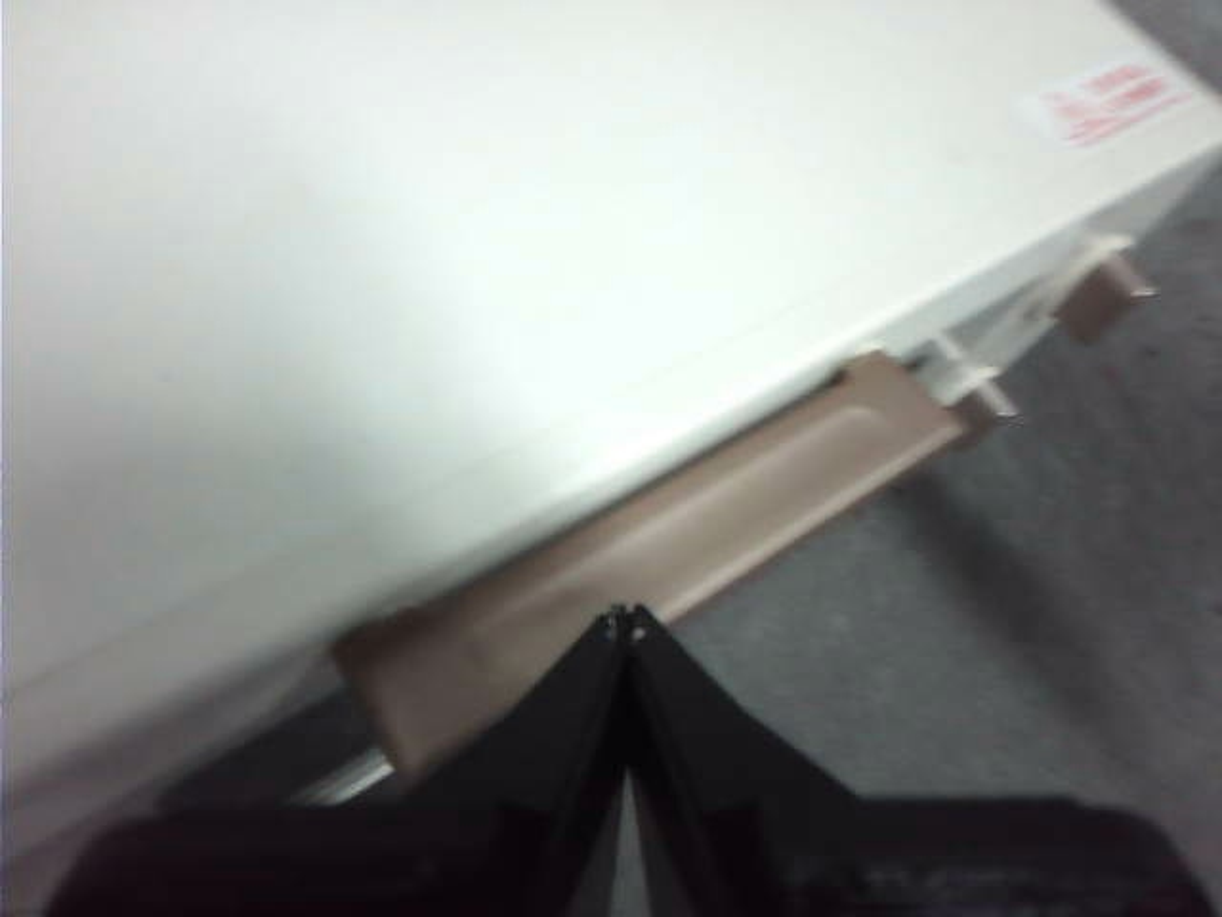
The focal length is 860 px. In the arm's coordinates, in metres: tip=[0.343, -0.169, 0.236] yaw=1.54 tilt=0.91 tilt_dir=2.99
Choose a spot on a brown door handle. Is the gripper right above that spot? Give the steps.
Brown door handle: at (667, 547)
Spot straight below the gripper: (612, 705)
Error right in the picture ≈ 0.011 m
Error up in the picture ≈ 0.032 m
Picture right, in the arm's axes = (cos(yaw), sin(yaw)) = (cos(1.54), sin(1.54)) = (0.031, 1.000)
Picture up, in the arm's axes = (-sin(yaw), cos(yaw)) = (-1.000, 0.031)
Move = error right × picture right + error up × picture up = 0.011 × (0.031, 1.000) + 0.032 × (-1.000, 0.031) = (-0.032, 0.012) m
New position = tip + move = (0.343, -0.169) + (-0.032, 0.012) = (0.311, -0.157) m
Length of the move = √((-0.032)² + 0.012²) = 0.034 m
Lined up (within 0.02 m)? 0.034 ≥ 0.02, so no
